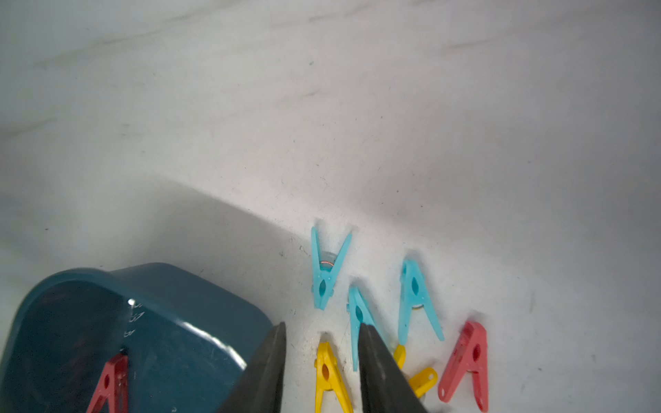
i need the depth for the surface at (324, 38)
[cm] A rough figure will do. 17 cm.
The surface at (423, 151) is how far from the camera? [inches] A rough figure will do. 7 in.
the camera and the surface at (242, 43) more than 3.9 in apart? Yes.
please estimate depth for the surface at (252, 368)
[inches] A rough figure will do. 3 in.
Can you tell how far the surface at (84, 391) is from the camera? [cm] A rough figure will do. 18 cm.
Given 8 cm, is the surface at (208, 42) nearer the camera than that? No.
